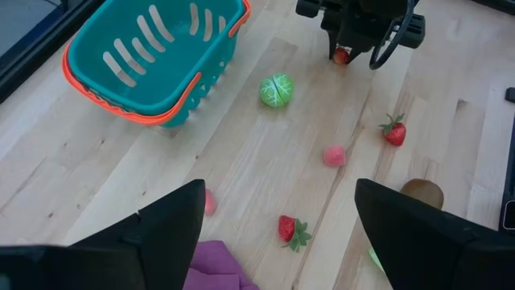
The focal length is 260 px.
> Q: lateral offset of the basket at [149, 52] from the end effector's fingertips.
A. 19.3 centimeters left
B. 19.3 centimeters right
A.
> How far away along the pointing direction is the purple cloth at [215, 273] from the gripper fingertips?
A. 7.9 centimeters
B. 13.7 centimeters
B.
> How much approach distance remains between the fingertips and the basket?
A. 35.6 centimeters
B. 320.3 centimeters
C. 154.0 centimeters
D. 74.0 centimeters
A.
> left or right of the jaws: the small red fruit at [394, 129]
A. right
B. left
A.
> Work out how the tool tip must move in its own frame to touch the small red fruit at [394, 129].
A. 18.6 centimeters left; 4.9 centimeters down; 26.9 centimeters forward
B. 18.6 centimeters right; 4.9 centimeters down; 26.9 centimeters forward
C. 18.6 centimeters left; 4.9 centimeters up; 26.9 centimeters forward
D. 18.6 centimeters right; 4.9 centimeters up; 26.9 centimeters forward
B.
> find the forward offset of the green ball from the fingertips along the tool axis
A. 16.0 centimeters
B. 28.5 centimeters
B.
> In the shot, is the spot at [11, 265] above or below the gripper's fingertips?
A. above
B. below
B.
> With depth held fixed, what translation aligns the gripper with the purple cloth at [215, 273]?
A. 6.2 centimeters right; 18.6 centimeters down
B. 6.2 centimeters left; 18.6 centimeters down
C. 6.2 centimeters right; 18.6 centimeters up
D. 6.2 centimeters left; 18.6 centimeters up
B.
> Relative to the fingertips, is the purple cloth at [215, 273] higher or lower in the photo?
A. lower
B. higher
A.
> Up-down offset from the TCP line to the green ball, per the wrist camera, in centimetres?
0.5 centimeters up
